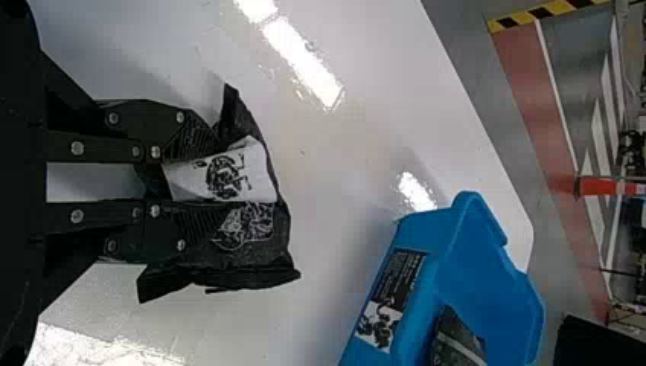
If you stretched a string from the surface at column 177, row 319 straight to the surface at column 529, row 40, how long would it be? (in cm) 330.0 centimeters
The surface at column 177, row 319 vs the surface at column 108, row 174, which is nearer the lens? the surface at column 108, row 174
Distance, the surface at column 511, row 121 to the surface at column 524, row 264? (in cm) 230.5 centimeters
Tell me if the surface at column 524, row 264 is beyond 90 centimeters from the camera. (Y/N) N
Camera distance of the surface at column 529, row 40? (in cm) 268.0 centimeters
Along the viewing direction, how far away is the surface at column 139, row 319? (in cm) 18.1 centimeters
